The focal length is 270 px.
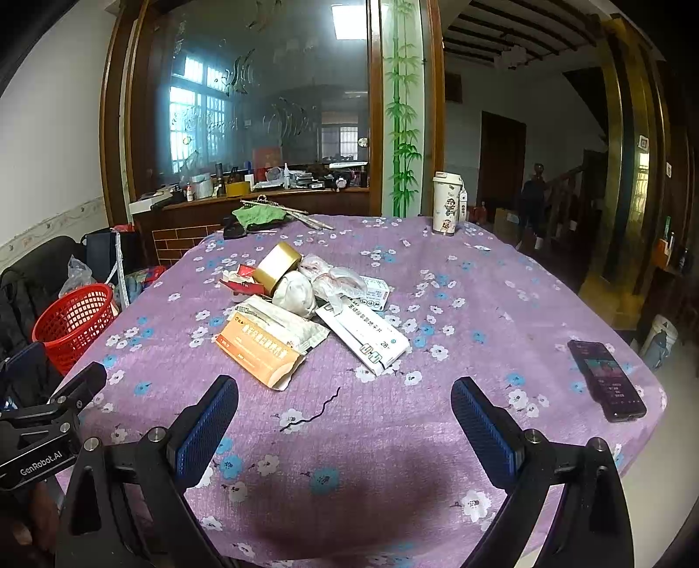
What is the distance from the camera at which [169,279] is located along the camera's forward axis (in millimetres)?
476

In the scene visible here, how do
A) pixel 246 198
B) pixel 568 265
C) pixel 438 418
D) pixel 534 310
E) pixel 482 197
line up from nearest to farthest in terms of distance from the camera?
1. pixel 438 418
2. pixel 534 310
3. pixel 246 198
4. pixel 568 265
5. pixel 482 197

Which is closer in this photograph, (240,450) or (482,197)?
(240,450)

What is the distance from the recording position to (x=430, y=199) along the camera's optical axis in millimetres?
1042

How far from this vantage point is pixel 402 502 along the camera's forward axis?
5.75 inches

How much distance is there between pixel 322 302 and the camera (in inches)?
13.49

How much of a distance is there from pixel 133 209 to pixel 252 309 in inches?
49.44

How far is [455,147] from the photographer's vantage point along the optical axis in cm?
364.7

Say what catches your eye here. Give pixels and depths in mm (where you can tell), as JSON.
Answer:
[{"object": "gold tape ring", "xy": [277, 264]}, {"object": "crumpled white wad", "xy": [295, 290], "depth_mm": 316}, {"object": "orange carton", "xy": [258, 349], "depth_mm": 266}, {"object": "white carton", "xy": [365, 336], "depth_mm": 294}, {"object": "table", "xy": [480, 306], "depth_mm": 385}]

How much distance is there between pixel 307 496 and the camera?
152 mm

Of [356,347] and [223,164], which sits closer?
[356,347]

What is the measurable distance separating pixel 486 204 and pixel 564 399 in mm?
4447

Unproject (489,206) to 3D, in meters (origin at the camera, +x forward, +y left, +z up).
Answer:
(3.705, -2.342, 1.544)

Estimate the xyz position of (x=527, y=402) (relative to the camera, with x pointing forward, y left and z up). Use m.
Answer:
(0.213, -0.186, -0.103)

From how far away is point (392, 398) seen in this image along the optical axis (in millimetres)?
244

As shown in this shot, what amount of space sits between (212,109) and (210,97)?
2.86 inches

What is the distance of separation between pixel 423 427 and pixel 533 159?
529.1 cm

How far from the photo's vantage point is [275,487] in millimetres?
156
